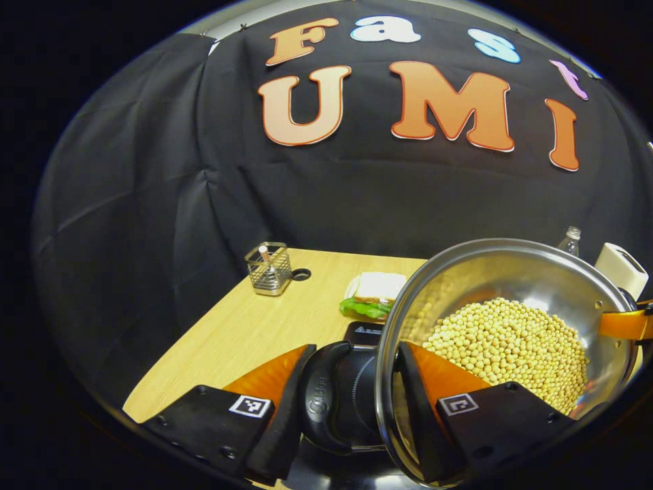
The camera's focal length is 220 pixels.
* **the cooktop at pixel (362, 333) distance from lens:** 286 millimeters
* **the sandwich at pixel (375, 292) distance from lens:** 386 millimeters
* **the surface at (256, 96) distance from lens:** 513 millimeters
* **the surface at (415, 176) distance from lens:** 495 millimeters
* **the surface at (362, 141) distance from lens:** 494 millimeters
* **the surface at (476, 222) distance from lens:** 487 millimeters
